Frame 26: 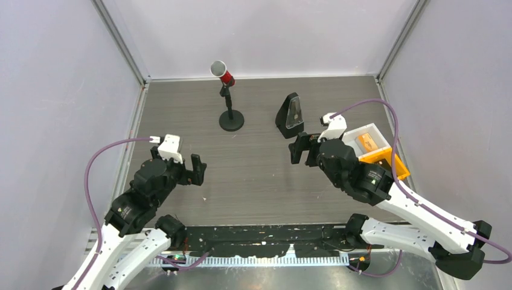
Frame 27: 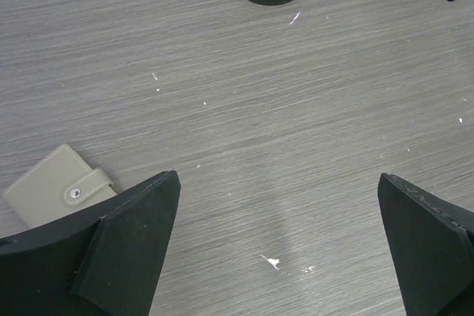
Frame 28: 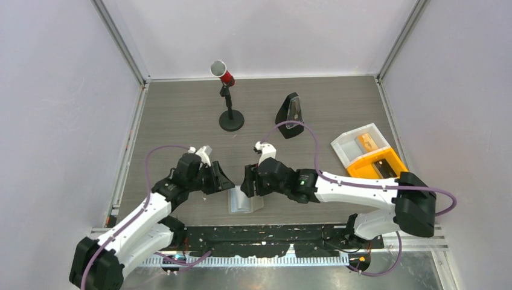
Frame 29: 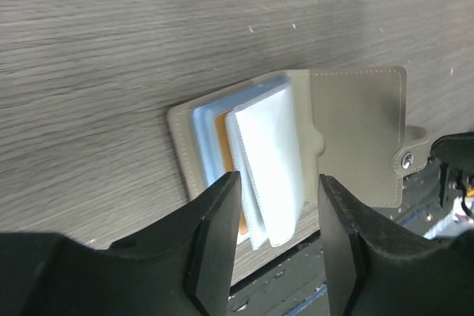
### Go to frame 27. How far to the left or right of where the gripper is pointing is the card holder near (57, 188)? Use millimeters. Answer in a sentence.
Measured sideways from the fingers, the position of the card holder near (57, 188) is 219 mm left.

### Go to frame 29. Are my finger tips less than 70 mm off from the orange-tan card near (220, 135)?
Yes.

